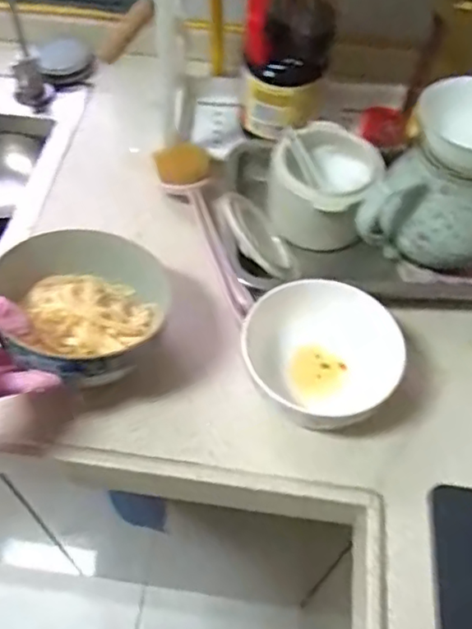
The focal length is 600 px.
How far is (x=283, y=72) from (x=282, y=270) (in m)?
0.222

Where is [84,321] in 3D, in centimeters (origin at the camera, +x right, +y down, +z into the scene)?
(-12.7, 0.6, 49.6)

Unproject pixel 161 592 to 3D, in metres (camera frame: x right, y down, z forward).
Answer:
(-0.148, 0.552, 1.189)

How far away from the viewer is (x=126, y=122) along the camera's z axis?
71.7 cm

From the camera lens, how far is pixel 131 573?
1213 millimetres

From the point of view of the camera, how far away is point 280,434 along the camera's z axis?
0.518 m

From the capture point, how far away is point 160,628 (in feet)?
3.828

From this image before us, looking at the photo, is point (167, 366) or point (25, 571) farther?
point (25, 571)

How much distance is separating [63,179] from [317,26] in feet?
1.068

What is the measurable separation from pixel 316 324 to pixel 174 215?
21.4 centimetres

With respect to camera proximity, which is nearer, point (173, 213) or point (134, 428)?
point (134, 428)

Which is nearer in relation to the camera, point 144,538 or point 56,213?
point 56,213

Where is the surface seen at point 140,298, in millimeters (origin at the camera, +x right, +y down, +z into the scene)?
(-89, -15, 557)

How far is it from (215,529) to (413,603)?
80.3 centimetres

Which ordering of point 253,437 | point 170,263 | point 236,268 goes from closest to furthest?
1. point 253,437
2. point 236,268
3. point 170,263

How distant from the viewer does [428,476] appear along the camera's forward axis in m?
0.504

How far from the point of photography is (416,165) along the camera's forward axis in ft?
1.829

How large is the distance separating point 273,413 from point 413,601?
17.6 centimetres

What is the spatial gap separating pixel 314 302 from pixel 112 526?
0.903 metres

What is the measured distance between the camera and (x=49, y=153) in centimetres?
73.9

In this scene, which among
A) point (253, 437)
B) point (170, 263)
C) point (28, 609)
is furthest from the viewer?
point (28, 609)

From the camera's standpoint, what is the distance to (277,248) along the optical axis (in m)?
0.592

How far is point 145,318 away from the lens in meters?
0.531
